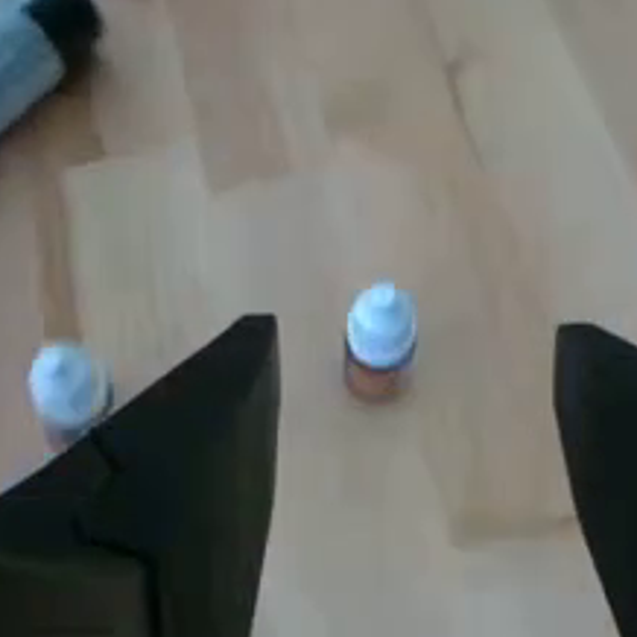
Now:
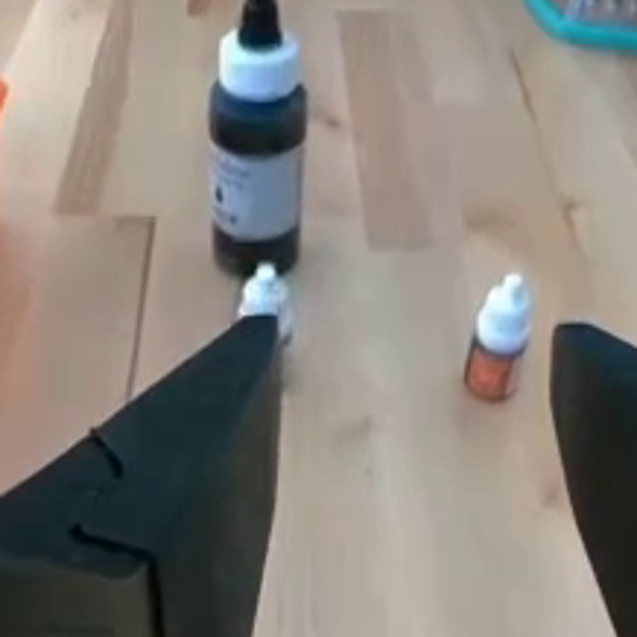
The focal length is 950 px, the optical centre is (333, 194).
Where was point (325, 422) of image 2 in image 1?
hidden
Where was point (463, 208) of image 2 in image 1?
[321, 98]
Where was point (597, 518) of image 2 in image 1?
on the gripper
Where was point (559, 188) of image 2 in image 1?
[441, 39]
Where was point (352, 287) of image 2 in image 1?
[191, 258]
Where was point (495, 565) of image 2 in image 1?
out of view
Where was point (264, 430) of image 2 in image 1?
on the gripper
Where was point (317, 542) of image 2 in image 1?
out of view
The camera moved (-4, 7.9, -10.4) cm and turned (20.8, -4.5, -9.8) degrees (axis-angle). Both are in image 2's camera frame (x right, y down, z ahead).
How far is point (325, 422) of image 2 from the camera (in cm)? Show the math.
Same point in image 1: hidden, so can't triangulate
Estimated depth ≈ 32.0 cm
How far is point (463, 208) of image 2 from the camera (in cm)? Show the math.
Same point in image 1: (321, 98)
Lens distortion: small
With the camera's turn undone = (321, 98) rotated by (-20.8, 4.5, 9.8) degrees = (384, 454)
Shift in y = 454 − 208 = 246 px
Pixels from centre = 454 − 194 = 260 px
Depth = (focal length × move down − pixels from centre × move ahead) / shift = (950 × 7.9 − 260 × (-10.4)) / 246 = (7505 − (-2704)) / 246 = 10209 / 246 = 41.5 cm
